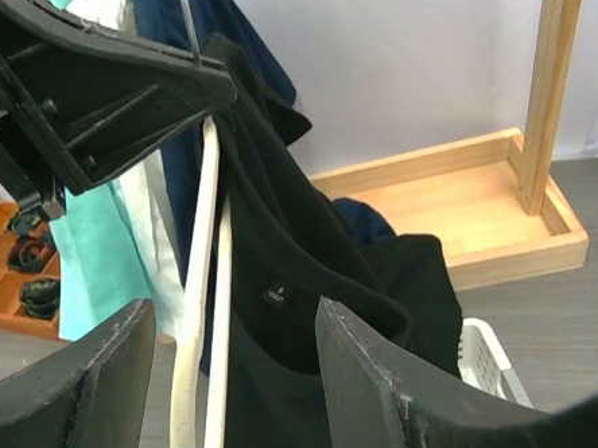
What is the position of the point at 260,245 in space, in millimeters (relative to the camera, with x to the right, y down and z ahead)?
(-22, 12, 302)

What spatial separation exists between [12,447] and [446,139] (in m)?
0.875

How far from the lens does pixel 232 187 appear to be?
28.1 centimetres

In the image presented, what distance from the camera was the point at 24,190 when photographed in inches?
7.85

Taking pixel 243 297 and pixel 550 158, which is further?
pixel 550 158

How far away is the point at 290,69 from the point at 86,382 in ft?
2.541

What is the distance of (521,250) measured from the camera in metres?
0.675

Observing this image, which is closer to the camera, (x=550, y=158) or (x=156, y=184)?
(x=156, y=184)

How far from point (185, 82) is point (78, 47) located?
0.049 m

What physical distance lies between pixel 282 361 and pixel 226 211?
0.123 m

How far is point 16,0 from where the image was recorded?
18.1 centimetres

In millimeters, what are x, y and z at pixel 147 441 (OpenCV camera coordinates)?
(-191, 276, 641)

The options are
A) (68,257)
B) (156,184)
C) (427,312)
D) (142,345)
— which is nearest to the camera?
(142,345)

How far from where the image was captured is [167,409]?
668 millimetres

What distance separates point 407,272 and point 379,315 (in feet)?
0.959

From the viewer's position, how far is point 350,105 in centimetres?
84.7

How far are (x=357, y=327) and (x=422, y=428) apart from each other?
0.054 m

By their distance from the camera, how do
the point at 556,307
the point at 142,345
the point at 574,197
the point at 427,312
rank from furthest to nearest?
1. the point at 574,197
2. the point at 556,307
3. the point at 427,312
4. the point at 142,345

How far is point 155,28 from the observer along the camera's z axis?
1.255 ft

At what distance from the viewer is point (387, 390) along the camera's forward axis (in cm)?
8.2

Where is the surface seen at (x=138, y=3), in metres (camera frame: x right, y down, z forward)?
(-0.119, -0.164, 0.387)

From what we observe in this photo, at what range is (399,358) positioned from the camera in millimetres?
99

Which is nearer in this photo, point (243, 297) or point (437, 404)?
point (437, 404)
